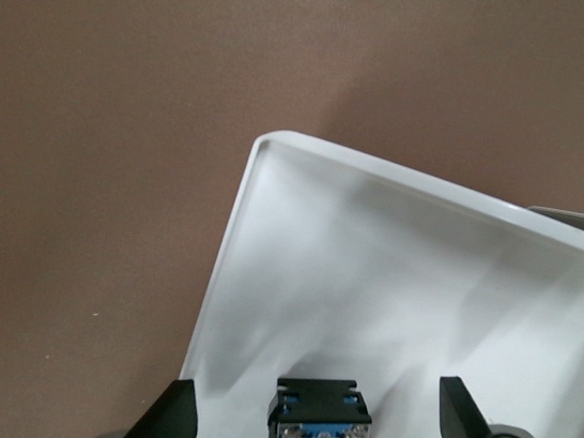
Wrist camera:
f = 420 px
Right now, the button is 27 millimeters from the gripper tips.
